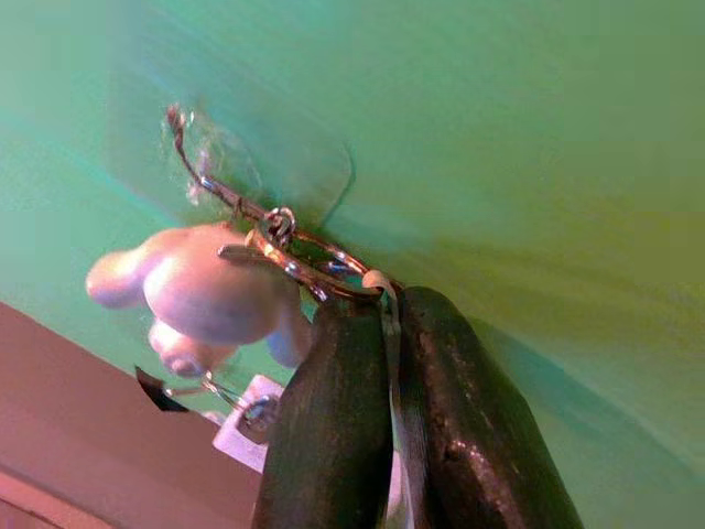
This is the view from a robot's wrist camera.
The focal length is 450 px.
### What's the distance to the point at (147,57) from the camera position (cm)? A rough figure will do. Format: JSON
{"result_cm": 8}

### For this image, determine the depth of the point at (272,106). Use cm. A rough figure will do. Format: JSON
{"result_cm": 8}

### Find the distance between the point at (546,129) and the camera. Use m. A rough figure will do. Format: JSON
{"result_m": 0.07}

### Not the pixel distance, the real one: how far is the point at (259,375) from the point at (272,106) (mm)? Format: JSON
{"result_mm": 89}

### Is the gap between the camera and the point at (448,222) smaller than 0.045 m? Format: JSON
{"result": false}

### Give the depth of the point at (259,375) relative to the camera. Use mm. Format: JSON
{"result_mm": 140}

